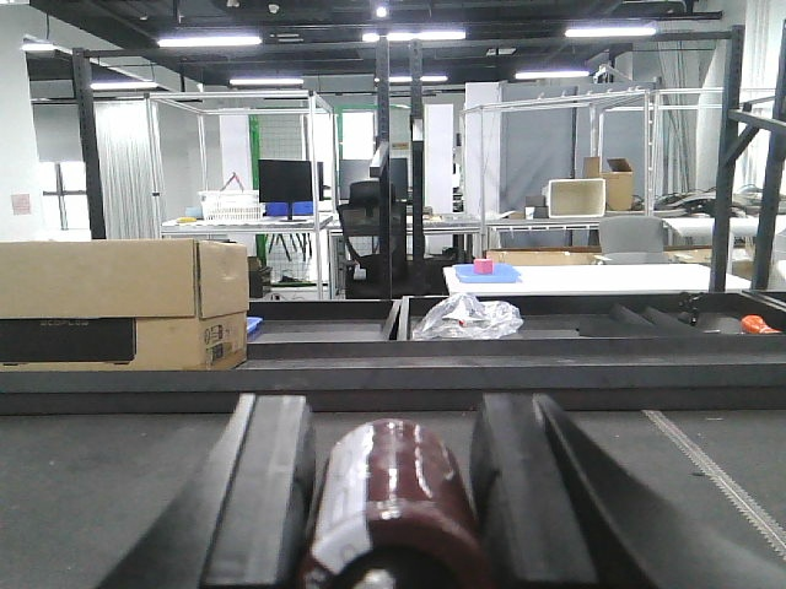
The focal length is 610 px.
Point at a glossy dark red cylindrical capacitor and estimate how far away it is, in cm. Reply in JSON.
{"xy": [394, 504], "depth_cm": 8.3}
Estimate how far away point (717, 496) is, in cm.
71.8
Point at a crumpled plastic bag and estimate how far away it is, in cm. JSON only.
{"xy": [467, 318], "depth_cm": 158.5}
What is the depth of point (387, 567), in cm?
7.8
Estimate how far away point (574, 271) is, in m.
2.270
